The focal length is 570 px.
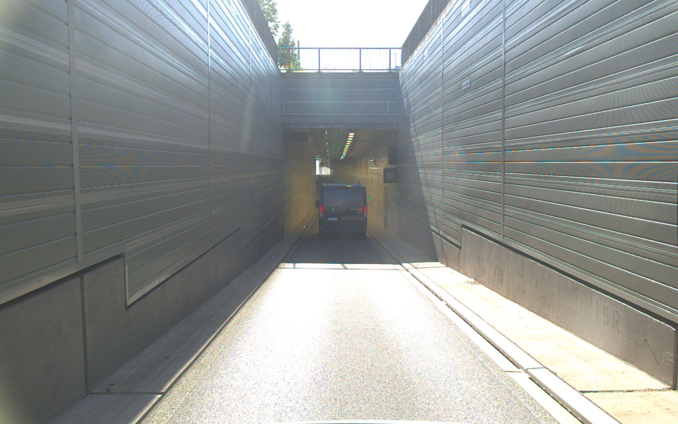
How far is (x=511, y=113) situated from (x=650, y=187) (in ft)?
13.6

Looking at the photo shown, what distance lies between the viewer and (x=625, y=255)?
223 inches

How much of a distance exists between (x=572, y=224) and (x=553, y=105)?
61.7 inches

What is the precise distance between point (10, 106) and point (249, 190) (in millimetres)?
10173

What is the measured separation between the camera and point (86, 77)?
14.9ft

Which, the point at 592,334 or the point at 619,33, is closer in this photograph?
the point at 619,33

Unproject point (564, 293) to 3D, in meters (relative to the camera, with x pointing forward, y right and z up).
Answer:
(7.18, 2.77, -1.02)

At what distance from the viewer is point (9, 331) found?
343 centimetres

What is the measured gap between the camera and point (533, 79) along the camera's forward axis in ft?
26.8

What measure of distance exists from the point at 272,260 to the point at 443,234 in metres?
4.49

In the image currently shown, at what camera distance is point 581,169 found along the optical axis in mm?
6664

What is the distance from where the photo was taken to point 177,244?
7.21m

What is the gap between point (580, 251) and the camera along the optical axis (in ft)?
21.9

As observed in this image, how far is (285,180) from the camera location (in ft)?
80.9

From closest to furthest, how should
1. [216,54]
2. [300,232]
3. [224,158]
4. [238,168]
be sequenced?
1. [216,54]
2. [224,158]
3. [238,168]
4. [300,232]

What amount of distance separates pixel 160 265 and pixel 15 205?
3068mm

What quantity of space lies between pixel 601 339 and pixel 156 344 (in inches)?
189

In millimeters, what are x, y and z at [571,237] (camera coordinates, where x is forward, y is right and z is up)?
(6972, 2775, -342)

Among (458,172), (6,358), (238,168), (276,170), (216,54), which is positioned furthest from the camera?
(276,170)

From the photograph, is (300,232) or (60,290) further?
(300,232)

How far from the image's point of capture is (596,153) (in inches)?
247

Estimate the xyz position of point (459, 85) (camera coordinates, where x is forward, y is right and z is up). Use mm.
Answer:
(12714, 2566, 2619)

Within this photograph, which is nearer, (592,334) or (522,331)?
(592,334)
